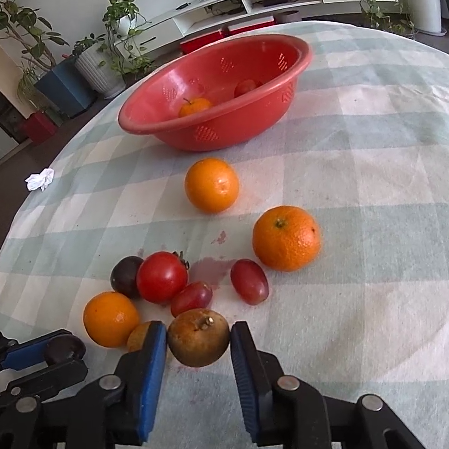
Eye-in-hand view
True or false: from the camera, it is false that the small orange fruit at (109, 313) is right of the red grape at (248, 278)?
true
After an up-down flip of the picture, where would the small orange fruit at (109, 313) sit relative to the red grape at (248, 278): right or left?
left
